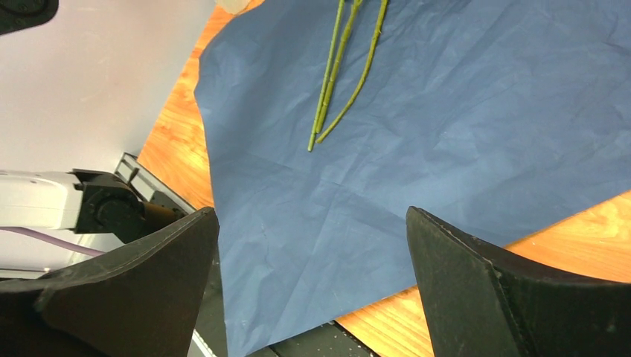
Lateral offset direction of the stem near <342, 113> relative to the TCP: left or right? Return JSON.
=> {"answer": "right"}
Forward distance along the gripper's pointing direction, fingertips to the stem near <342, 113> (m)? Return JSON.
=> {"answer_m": 0.217}
